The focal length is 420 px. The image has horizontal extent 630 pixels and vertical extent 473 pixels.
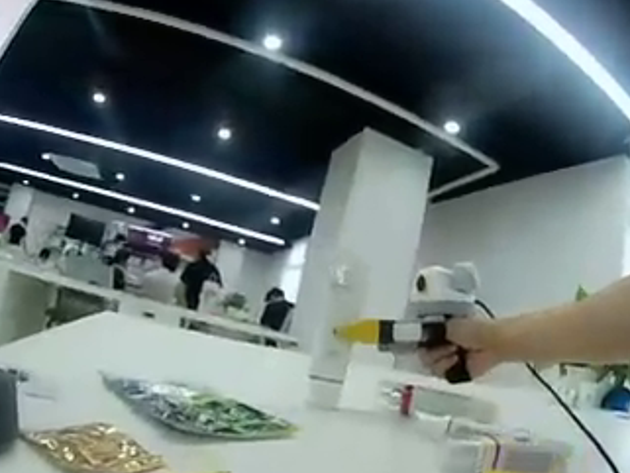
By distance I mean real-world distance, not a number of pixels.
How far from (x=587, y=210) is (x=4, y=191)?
6880mm

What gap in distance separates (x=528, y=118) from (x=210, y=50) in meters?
2.474

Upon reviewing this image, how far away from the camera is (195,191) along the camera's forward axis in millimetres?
5266

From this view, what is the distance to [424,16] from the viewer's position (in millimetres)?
2207

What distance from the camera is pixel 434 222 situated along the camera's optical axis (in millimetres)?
4345

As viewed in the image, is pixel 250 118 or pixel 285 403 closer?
pixel 285 403

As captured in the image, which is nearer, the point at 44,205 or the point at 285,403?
the point at 285,403

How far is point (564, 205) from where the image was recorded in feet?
9.385

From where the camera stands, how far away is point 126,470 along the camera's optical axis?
0.151 metres

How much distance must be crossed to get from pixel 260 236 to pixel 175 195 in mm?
1282

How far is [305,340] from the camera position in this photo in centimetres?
291.5

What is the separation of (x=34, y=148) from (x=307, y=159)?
154.32 inches

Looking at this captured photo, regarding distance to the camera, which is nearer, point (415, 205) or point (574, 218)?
point (574, 218)

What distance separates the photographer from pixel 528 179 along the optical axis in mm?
3331

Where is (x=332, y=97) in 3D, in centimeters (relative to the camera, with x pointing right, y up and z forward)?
(12.8, 113.1, 323.4)

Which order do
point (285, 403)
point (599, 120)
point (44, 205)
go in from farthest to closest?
point (44, 205), point (599, 120), point (285, 403)

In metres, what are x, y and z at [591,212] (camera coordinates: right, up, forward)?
(2.031, 0.228, 2.582)

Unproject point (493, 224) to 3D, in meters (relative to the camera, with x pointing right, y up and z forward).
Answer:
(1.613, 0.132, 3.529)

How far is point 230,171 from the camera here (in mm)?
4830

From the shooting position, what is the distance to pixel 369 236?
10.041 feet

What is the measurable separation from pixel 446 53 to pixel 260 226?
11.472 ft

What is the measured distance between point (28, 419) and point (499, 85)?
3001 millimetres

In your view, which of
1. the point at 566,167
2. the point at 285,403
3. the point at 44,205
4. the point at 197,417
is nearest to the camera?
the point at 197,417
